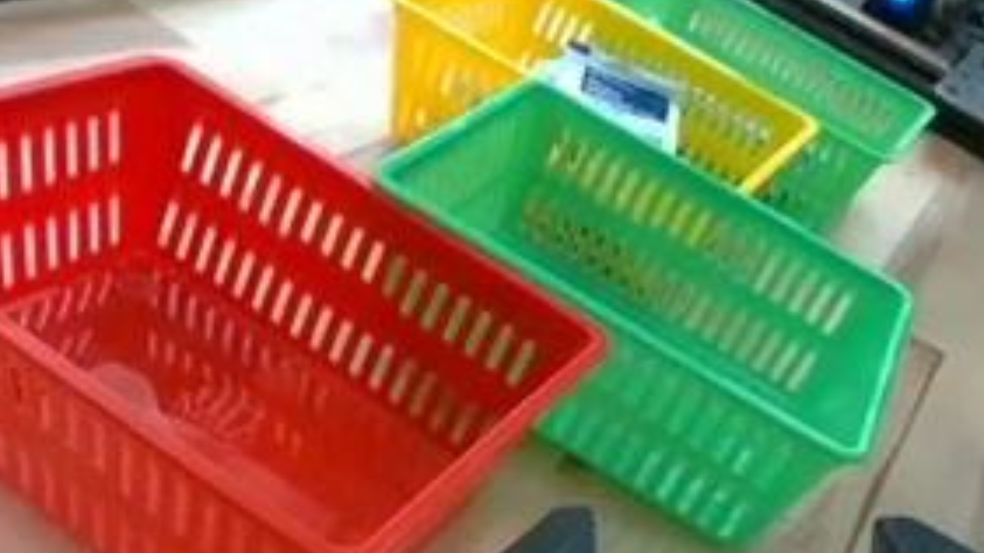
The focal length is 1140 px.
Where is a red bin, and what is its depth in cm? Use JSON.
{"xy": [155, 313], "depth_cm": 33.5}
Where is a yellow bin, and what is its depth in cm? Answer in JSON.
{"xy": [499, 15], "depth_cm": 51.7}
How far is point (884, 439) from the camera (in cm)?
43.2
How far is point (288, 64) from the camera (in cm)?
48.3
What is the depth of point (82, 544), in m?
0.26
